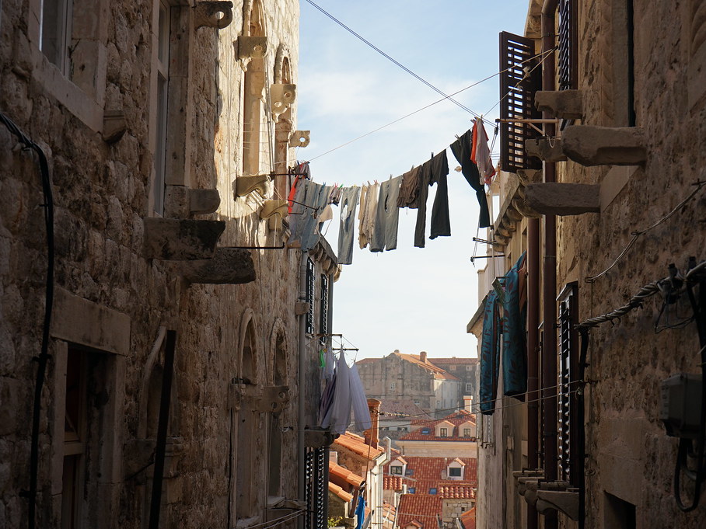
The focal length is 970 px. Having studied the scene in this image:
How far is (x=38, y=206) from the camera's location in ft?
16.9

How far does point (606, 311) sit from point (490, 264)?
16.0 meters

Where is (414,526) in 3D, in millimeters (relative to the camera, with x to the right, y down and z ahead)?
(2820, 12105, 44731)

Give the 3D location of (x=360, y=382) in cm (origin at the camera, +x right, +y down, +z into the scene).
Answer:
(16, 256, 2095)

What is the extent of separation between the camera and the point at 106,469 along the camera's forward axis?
6.52 m

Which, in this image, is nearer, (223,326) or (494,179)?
(223,326)

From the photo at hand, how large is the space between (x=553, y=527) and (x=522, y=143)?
15.9 feet

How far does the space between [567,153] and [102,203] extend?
9.74ft

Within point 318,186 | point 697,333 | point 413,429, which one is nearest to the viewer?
point 697,333

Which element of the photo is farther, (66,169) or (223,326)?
(223,326)

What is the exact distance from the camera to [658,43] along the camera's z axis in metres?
5.63

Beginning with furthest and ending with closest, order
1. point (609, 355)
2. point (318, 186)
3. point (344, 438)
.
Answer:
point (344, 438), point (318, 186), point (609, 355)

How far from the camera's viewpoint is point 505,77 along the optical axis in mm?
12728

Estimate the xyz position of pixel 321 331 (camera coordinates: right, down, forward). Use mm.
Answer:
(-722, 1533, 22209)

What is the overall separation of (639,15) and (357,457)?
95.4ft

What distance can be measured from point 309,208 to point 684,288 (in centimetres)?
1245

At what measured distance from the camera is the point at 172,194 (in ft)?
27.8

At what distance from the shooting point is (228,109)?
11.0 m

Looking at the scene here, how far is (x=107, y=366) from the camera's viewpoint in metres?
6.59

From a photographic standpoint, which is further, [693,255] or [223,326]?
[223,326]

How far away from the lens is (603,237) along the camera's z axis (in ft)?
23.5

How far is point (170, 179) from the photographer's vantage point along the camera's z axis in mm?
8496

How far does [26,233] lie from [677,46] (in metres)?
3.57
